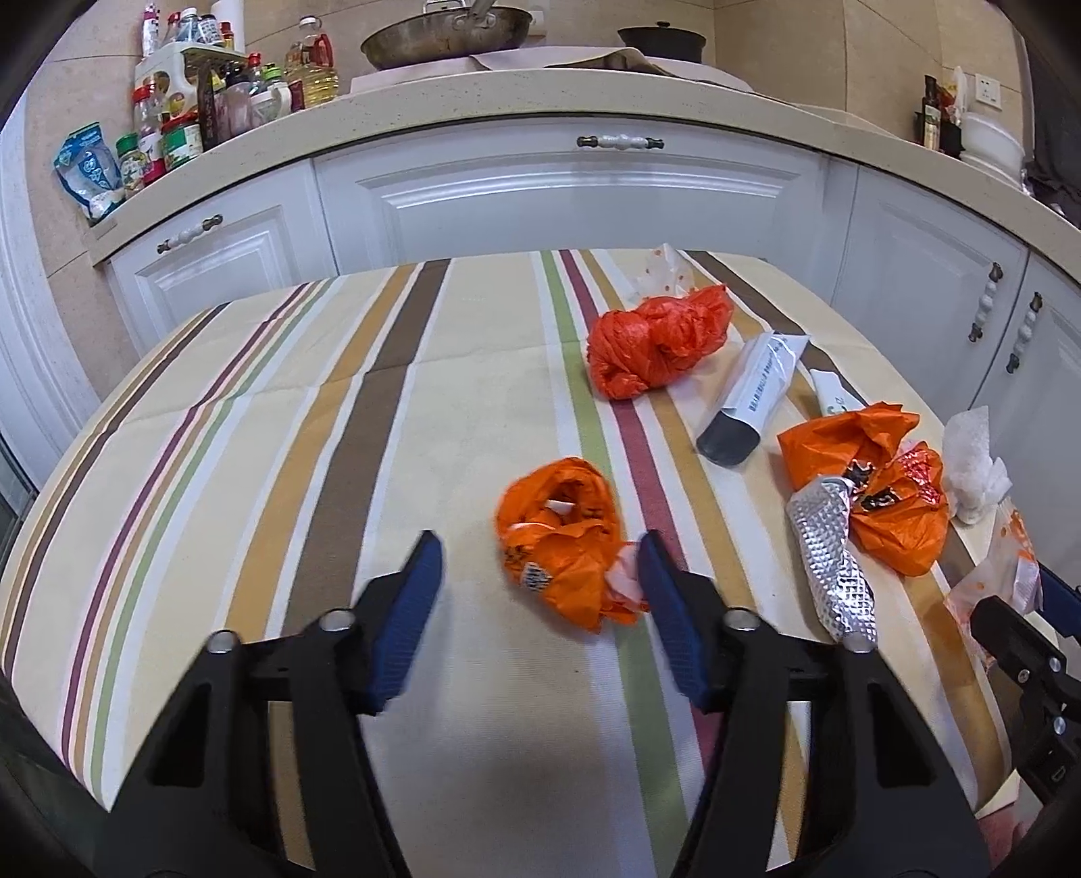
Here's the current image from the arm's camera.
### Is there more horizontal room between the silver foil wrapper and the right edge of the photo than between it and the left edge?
No

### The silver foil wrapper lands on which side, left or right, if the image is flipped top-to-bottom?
Right

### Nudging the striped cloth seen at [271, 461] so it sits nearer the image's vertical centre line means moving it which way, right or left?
Right

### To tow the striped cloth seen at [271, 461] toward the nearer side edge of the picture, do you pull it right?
No

